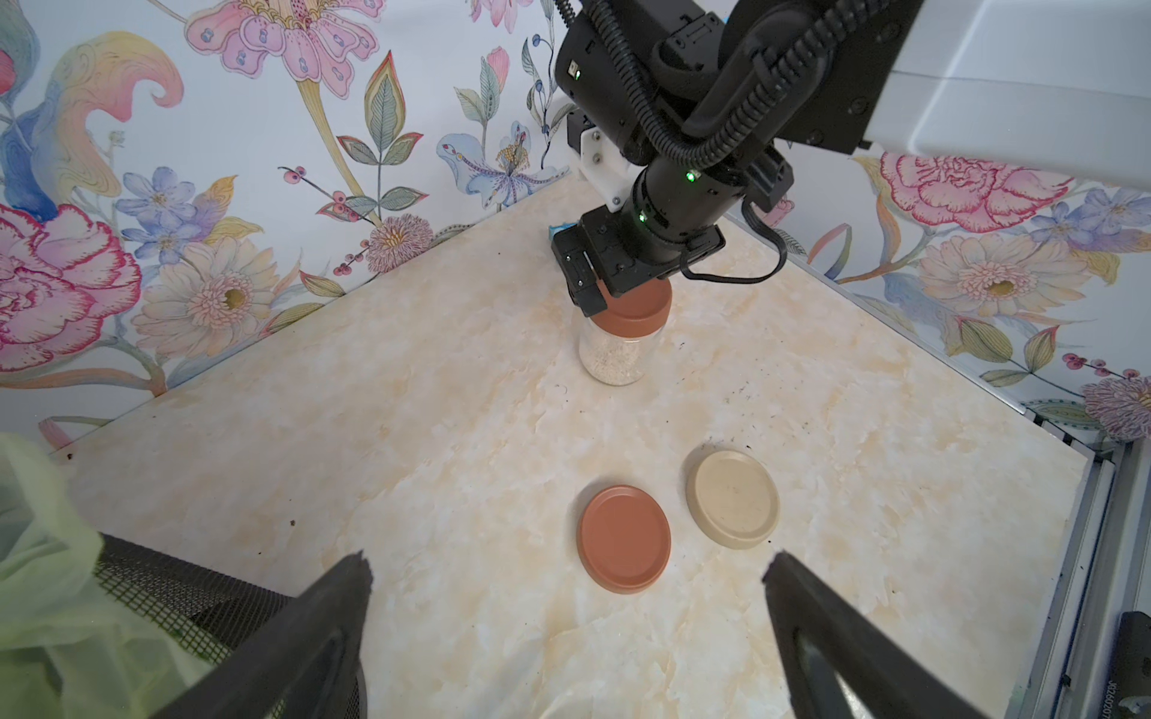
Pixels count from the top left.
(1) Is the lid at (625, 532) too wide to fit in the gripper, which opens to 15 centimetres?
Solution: no
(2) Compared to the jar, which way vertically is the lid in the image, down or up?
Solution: down
